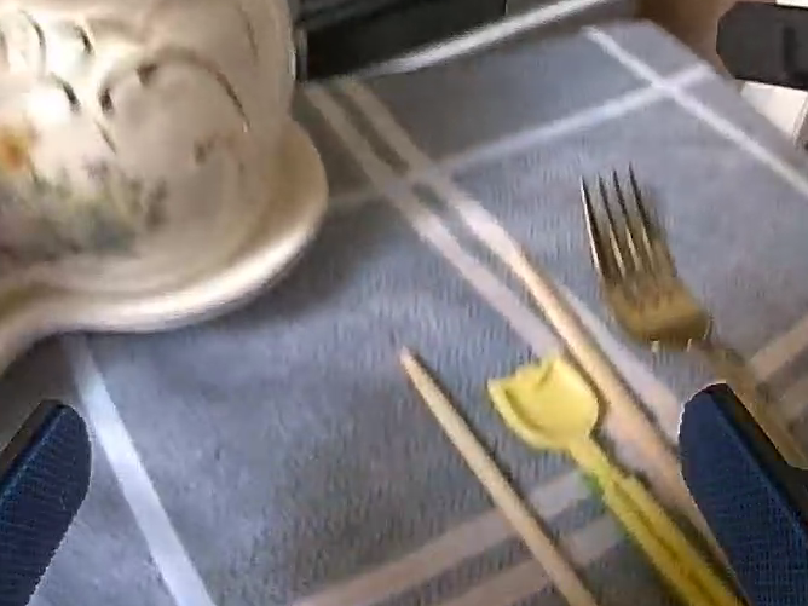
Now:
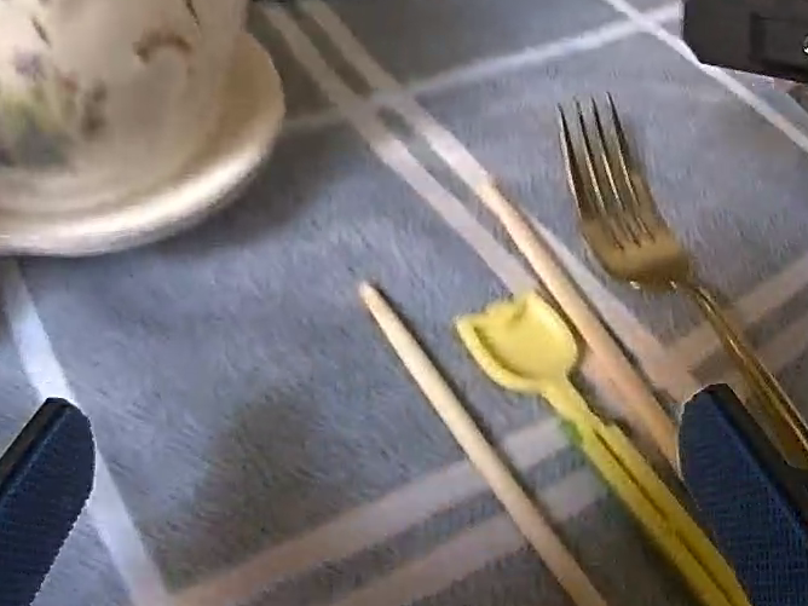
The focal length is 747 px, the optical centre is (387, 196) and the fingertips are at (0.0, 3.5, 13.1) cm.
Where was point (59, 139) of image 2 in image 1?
[125, 232]
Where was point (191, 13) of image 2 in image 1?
[241, 116]
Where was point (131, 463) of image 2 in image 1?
[194, 518]
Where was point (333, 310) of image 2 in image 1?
[375, 376]
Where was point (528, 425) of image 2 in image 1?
[553, 478]
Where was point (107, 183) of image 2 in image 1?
[167, 266]
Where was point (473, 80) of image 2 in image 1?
[502, 154]
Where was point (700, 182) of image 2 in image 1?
[719, 243]
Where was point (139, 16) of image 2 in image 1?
[195, 125]
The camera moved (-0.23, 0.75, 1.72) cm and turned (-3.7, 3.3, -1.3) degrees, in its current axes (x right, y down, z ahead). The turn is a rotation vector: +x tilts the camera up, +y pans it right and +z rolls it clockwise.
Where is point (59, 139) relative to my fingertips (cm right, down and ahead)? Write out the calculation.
Same point in image 1: (125, 232)
Lens distortion: too large to triangulate
Estimated depth: about 13.4 cm
Right of the camera: about -6.3 cm
Down from the camera: about -1.1 cm
From the fingertips = (right, down, depth) - fingertips = (-6.3, -1.1, 13.4) - (0.0, 3.5, 13.1) = (-6.3, -4.6, 0.3) cm
Between the fingers? no
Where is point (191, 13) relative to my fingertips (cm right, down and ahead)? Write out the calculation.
Same point in image 1: (241, 116)
Lens distortion: too large to triangulate
Estimated depth: about 13.4 cm
Right of the camera: about -3.7 cm
Down from the camera: about -3.4 cm
From the fingertips = (right, down, depth) - fingertips = (-3.7, -3.4, 13.4) - (0.0, 3.5, 13.1) = (-3.7, -6.9, 0.3) cm
Between the fingers? no
